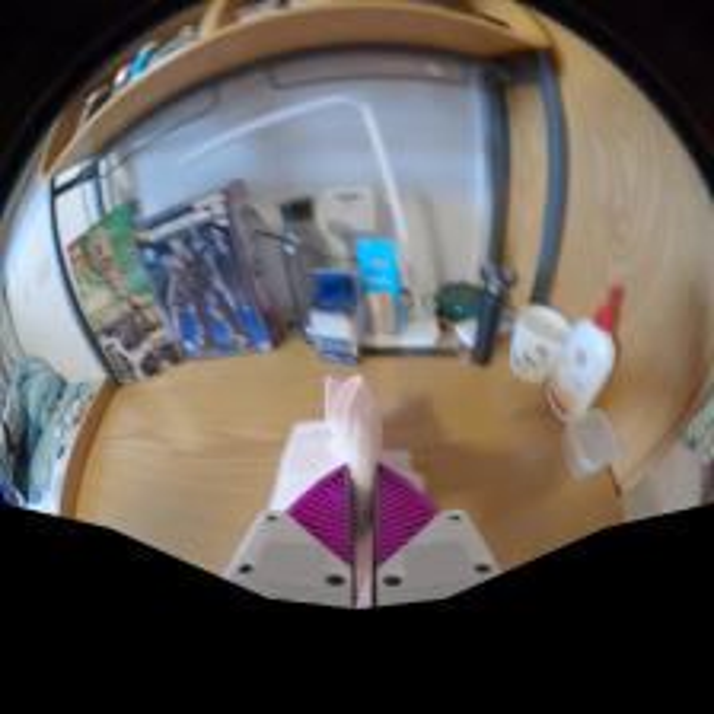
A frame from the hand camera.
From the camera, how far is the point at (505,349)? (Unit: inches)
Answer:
17.7 in.
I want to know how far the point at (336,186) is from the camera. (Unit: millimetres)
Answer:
466 mm.
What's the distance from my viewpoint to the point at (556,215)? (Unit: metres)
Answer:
0.291 m.
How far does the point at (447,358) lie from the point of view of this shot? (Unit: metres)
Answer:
0.447 m.
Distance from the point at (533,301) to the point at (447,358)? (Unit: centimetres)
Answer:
18.8 cm.
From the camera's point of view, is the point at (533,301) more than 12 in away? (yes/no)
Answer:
Yes.
